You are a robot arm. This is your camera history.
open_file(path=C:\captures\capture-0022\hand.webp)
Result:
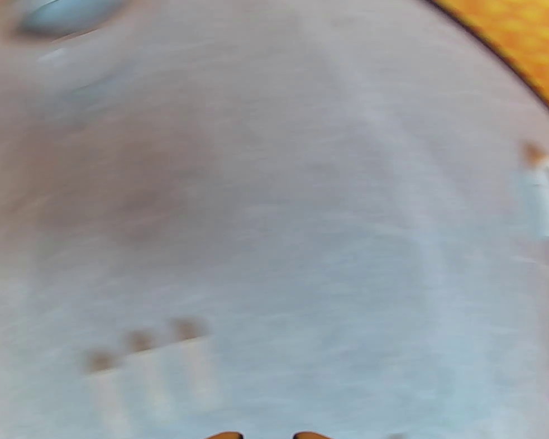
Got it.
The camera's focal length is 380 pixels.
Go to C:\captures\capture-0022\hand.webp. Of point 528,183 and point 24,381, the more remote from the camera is point 528,183.
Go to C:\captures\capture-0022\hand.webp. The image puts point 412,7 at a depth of 306 mm.
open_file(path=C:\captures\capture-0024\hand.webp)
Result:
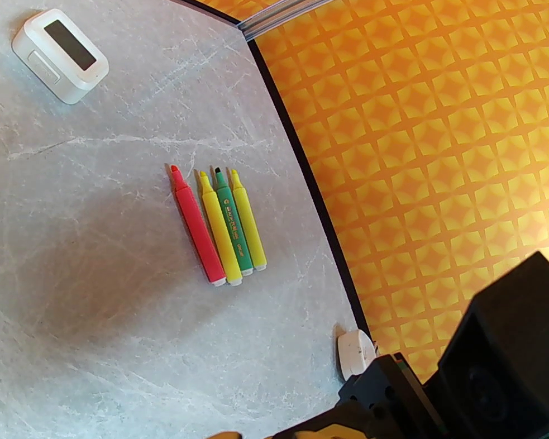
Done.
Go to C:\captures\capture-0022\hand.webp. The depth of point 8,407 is 135 mm.
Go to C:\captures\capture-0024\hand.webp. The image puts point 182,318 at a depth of 304 mm.
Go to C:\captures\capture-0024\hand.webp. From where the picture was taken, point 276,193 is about 553 mm away.
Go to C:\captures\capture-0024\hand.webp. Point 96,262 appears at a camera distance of 247 mm.
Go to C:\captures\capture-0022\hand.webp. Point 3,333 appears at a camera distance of 143 mm.
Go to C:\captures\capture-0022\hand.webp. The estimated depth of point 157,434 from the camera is 164 mm.
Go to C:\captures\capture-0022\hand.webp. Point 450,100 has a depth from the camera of 294 mm.
